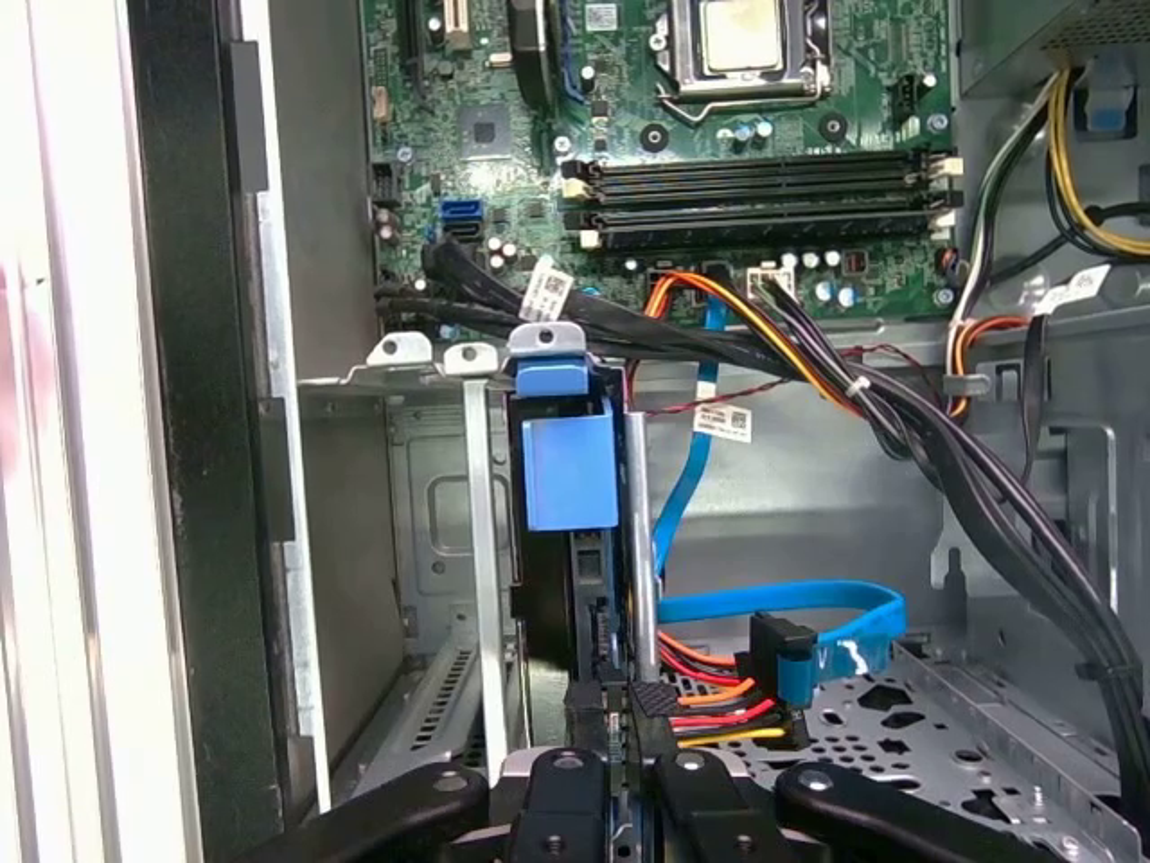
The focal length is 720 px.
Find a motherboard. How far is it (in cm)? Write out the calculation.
Pixel: (624, 139)
Opposite edges: (372, 159), (956, 159)
Apparent size = 956 - 372 = 584 px
Real size ≈ 24.0 cm
Distance = focal length · real size / apparent size = 720 · 24.0 / 584 = 29.6 cm
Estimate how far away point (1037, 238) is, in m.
0.304
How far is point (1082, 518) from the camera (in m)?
0.238
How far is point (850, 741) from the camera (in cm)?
24.8
